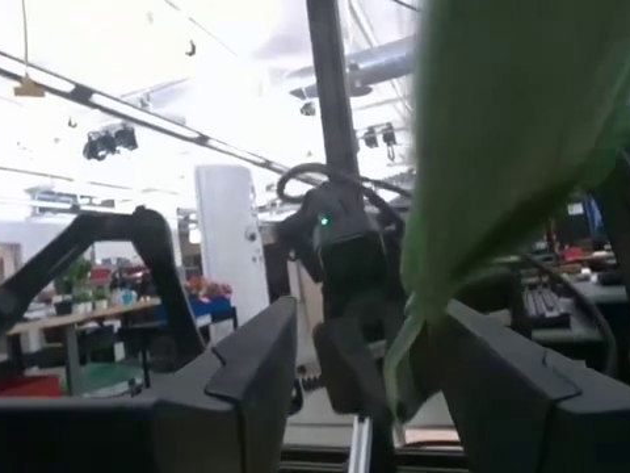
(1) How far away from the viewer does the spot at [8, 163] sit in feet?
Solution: 13.6 feet.
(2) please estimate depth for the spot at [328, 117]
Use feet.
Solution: 1.9 feet.
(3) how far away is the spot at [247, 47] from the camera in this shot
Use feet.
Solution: 12.0 feet.
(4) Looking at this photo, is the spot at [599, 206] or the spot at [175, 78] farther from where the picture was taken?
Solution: The spot at [175, 78].
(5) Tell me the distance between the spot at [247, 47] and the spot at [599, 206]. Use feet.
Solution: 12.1 feet.
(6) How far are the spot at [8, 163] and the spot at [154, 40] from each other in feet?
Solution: 6.5 feet.
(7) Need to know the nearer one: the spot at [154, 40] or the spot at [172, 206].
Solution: The spot at [154, 40].
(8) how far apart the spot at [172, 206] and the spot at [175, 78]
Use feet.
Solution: 4.4 feet.
